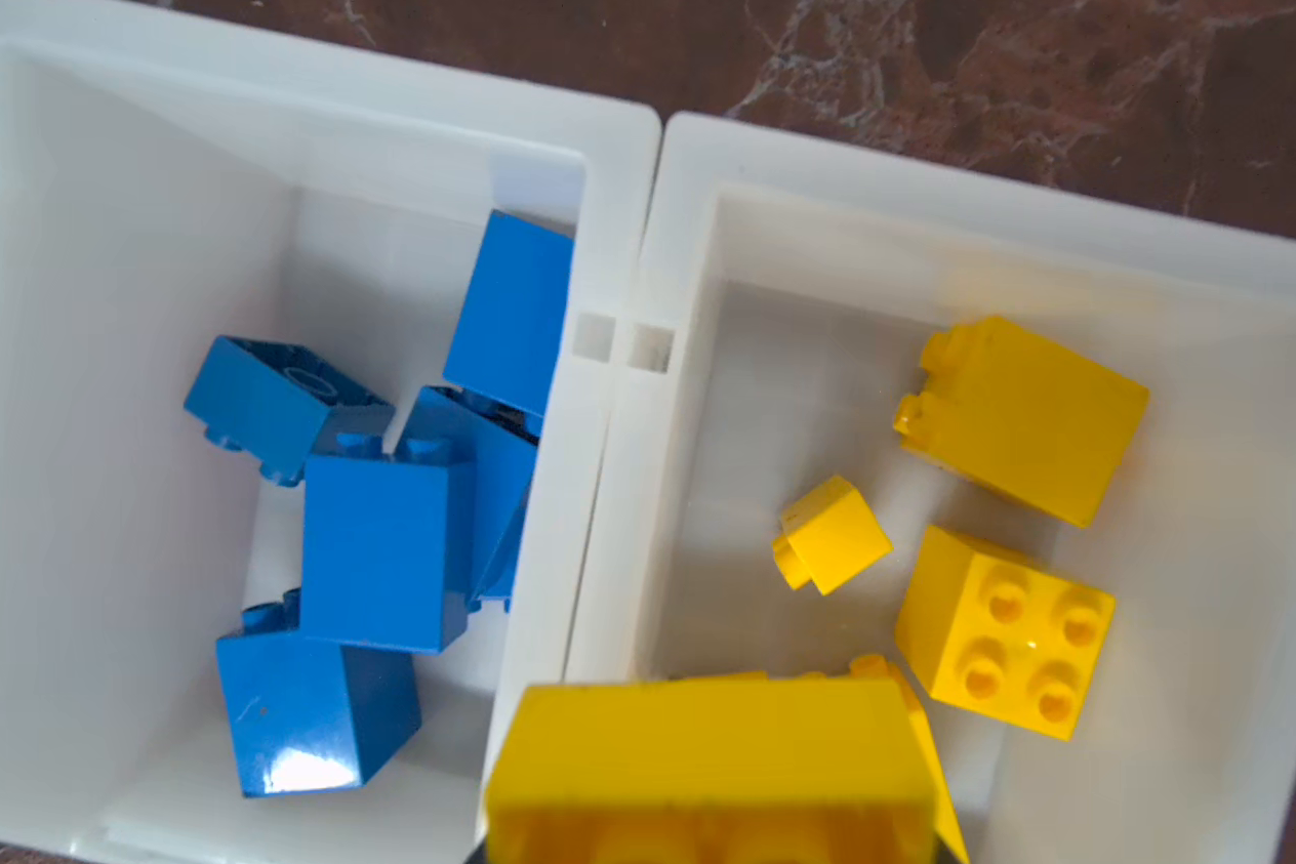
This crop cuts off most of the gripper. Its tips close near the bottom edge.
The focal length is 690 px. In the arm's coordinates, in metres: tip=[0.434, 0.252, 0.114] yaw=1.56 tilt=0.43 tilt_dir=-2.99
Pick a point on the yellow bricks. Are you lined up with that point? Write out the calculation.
Yellow bricks: at (1022, 417)
Spot straight below the gripper: (711, 853)
Offset right in the image ≈ 0.063 m
Offset up in the image ≈ 0.058 m
Image right, in the arm's axes = (cos(yaw), sin(yaw)) = (cos(1.56), sin(1.56)) = (0.011, 1.000)
Image up, in the arm's axes = (-sin(yaw), cos(yaw)) = (-1.000, 0.011)
Move = offset right × image right + offset up × image up = 0.063 × (0.011, 1.000) + 0.058 × (-1.000, 0.011) = (-0.057, 0.064) m
New position = tip + move = (0.434, 0.252) + (-0.057, 0.064) = (0.377, 0.316) m
Length of the move = √((-0.057)² + 0.064²) = 0.086 m
Lined up (within 0.02 m)? 0.086 ≥ 0.02, so no
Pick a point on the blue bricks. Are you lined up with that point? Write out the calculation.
Blue bricks: at (385, 556)
Spot straight below the gripper: (711, 853)
Offset right in the image ≈ -0.074 m
Offset up in the image ≈ 0.028 m
Image right, in the arm's axes = (cos(yaw), sin(yaw)) = (cos(1.56), sin(1.56)) = (0.011, 1.000)
Image up, in the arm's axes = (-sin(yaw), cos(yaw)) = (-1.000, 0.011)
Move = offset right × image right + offset up × image up = -0.074 × (0.011, 1.000) + 0.028 × (-1.000, 0.011) = (-0.029, -0.074) m
New position = tip + move = (0.434, 0.252) + (-0.029, -0.074) = (0.405, 0.178) m
Length of the move = √((-0.029)² + (-0.074)²) = 0.079 m
Lined up (within 0.02 m)? 0.079 ≥ 0.02, so no
